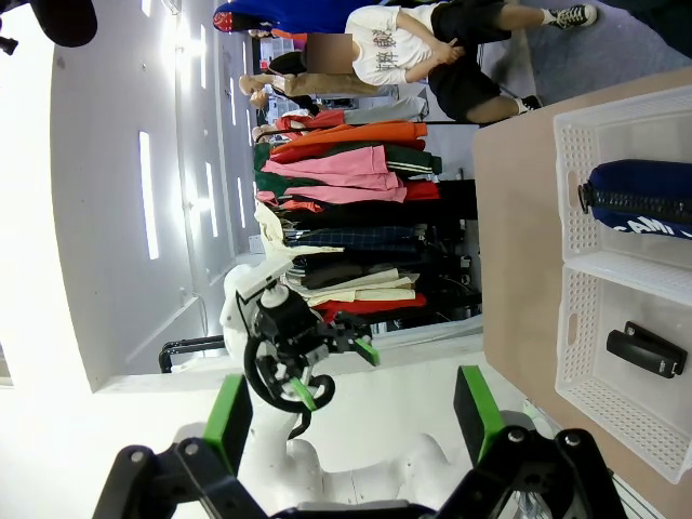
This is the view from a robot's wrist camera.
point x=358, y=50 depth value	203 cm
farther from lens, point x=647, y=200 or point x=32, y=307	point x=32, y=307
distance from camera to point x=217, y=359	228 cm
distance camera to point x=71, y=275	179 cm
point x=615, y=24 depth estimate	109 cm
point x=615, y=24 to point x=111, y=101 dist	309 cm
